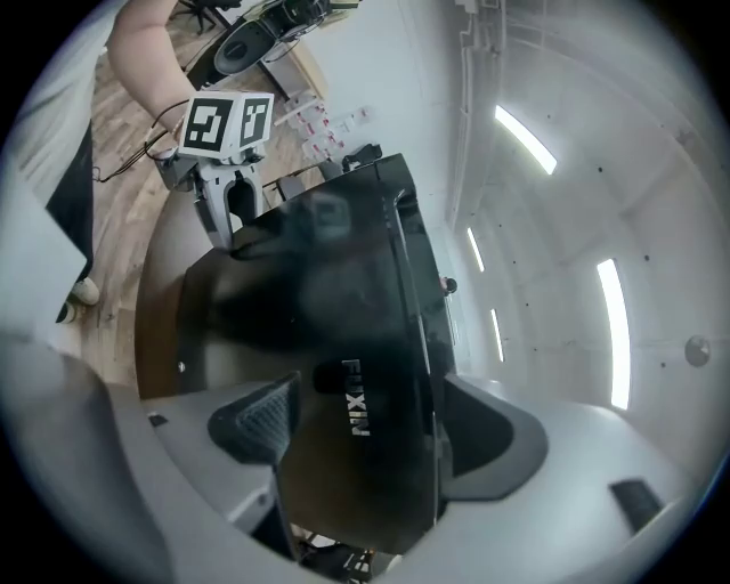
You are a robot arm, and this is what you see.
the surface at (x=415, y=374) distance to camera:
93 millimeters
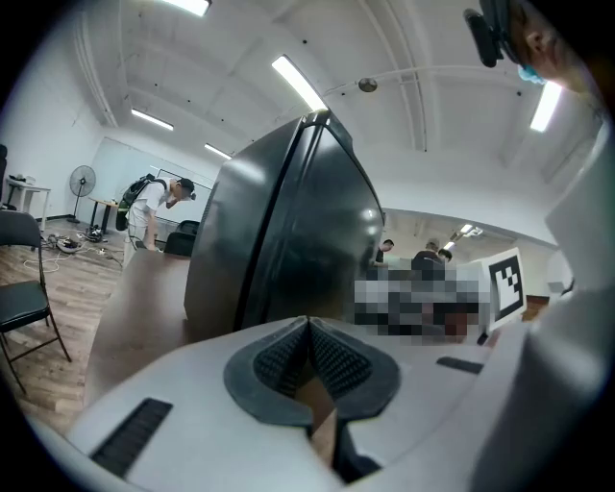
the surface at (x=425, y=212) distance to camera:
2009 millimeters
